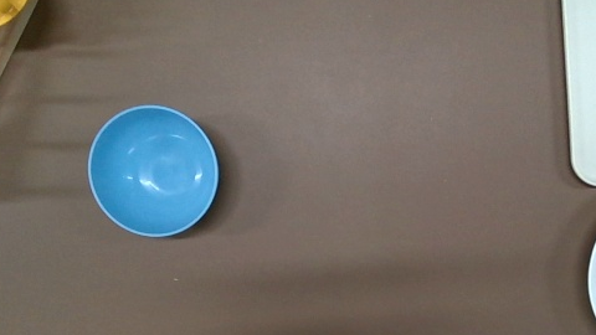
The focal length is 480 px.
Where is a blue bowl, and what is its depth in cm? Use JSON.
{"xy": [153, 161], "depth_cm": 52.7}
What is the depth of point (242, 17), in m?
0.52
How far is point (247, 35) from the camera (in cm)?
52.3
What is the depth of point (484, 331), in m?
0.56
